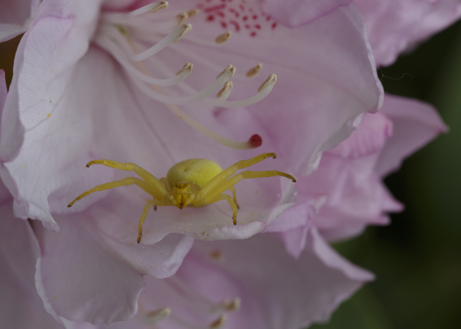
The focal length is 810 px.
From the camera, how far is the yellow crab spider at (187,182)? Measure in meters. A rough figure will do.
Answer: 0.08 m or so.
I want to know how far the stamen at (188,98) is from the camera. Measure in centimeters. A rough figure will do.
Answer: I'd estimate 9 cm.
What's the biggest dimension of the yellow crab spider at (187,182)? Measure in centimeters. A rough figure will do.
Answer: I make the yellow crab spider at (187,182) about 2 cm.
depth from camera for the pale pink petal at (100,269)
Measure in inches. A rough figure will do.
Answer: Around 3 in.
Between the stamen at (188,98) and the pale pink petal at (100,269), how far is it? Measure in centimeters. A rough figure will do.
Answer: ~2 cm
